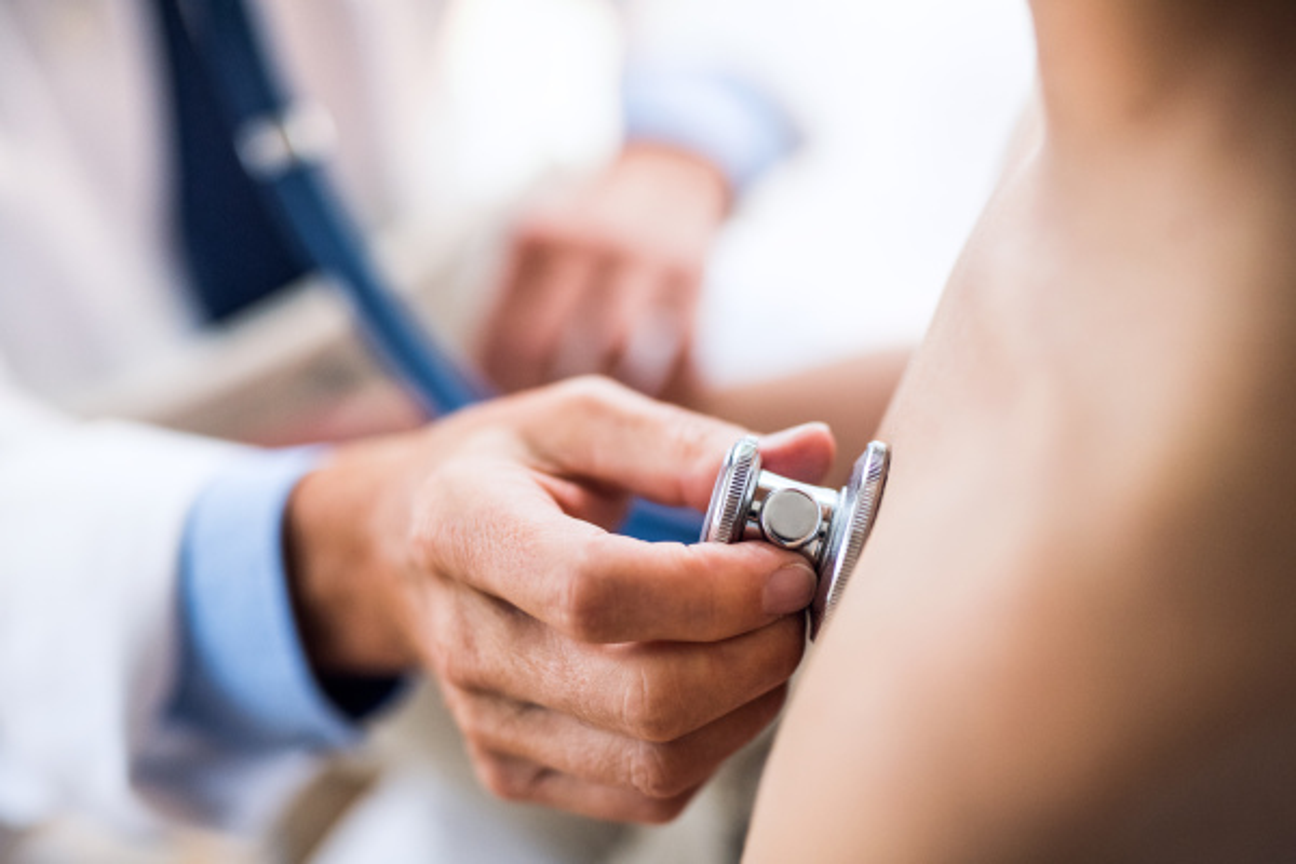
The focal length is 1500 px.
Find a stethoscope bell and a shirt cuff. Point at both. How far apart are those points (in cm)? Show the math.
Stethoscope bell: at (800, 517), depth: about 32.1 cm
Shirt cuff: at (249, 618), depth: about 47.4 cm
Difference in the image plane: about 16.4 cm
Depth difference = 47.4 - 32.1 = 15.3 cm
Total distance = sqrt(difference in the image plane^2 + depth difference^2) = sqrt(16.4^2 + 15.3^2) = 22.4 cm
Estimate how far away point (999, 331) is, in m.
0.315
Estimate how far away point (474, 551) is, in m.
0.358
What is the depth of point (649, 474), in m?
0.376
